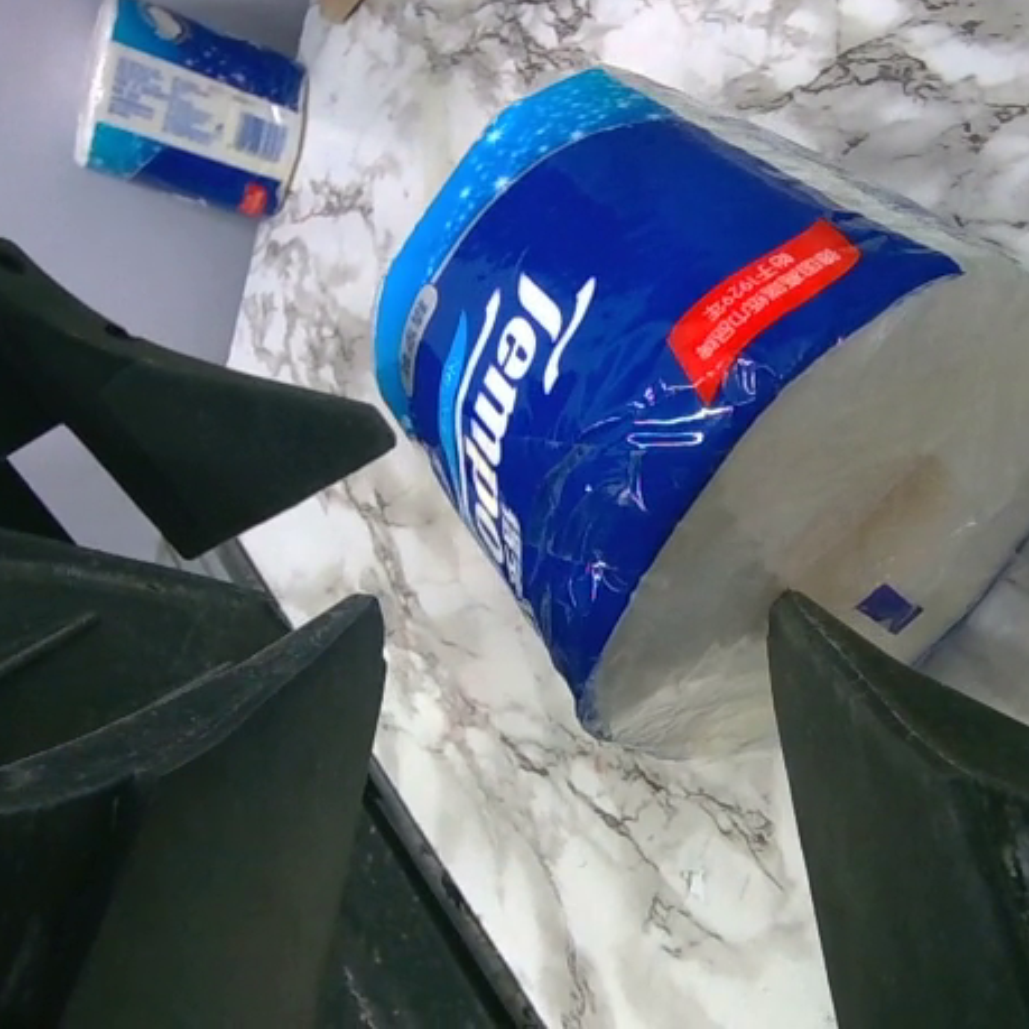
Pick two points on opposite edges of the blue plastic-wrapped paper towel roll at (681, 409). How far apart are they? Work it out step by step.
Real size ≈ 13.5 cm
Endpoints: (420, 223), (964, 611)
Apparent size = sqrt((964 - 420)^2 + (611 - 223)^2) = 668 px
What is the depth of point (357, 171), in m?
0.474
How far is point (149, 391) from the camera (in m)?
0.230
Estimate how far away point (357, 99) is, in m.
0.484
